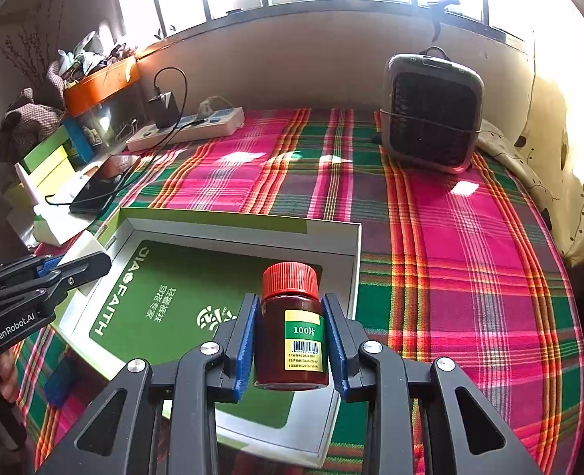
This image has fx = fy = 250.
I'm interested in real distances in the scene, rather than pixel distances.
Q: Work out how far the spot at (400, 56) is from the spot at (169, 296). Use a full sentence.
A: The real-world distance between the spot at (400, 56) and the spot at (169, 296) is approximately 32.8 cm.
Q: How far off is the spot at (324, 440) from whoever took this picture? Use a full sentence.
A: Seen from the camera, the spot at (324, 440) lies at a depth of 10.3 cm.
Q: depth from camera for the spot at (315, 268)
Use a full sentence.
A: Looking through the camera, the spot at (315, 268) is about 18.3 cm away.
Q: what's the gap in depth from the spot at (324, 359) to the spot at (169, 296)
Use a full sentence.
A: The spot at (169, 296) is more remote from the camera than the spot at (324, 359) by 9.1 cm.
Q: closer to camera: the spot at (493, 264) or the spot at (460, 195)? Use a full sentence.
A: For the spot at (493, 264) versus the spot at (460, 195), closer to the camera is the spot at (493, 264).
